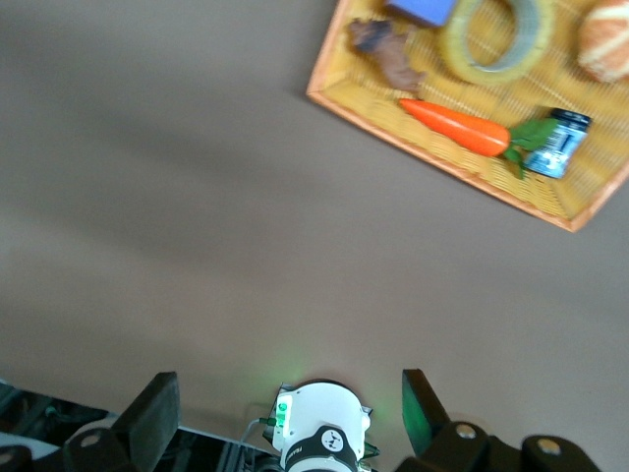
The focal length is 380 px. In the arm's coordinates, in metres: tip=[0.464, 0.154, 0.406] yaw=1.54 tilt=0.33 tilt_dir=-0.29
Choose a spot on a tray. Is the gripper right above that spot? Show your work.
Tray: at (348, 84)
Spot straight below the gripper: (331, 159)
Gap right in the image ≈ 0.021 m
Gap up in the image ≈ 0.100 m
Image right, in the arm's axes = (cos(yaw), sin(yaw)) = (cos(1.54), sin(1.54)) = (0.031, 1.000)
Image up, in the arm's axes = (-sin(yaw), cos(yaw)) = (-1.000, 0.031)
Move = gap right * image right + gap up * image up = 0.021 * (0.031, 1.000) + 0.100 * (-1.000, 0.031) = (-0.099, 0.024) m
New position = tip + move = (0.464, 0.154) + (-0.099, 0.024) = (0.365, 0.178) m
Length of the move = sqrt((-0.099)^2 + 0.024^2) = 0.102 m
Lined up (within 0.02 m)? 0.102 >= 0.02, so no
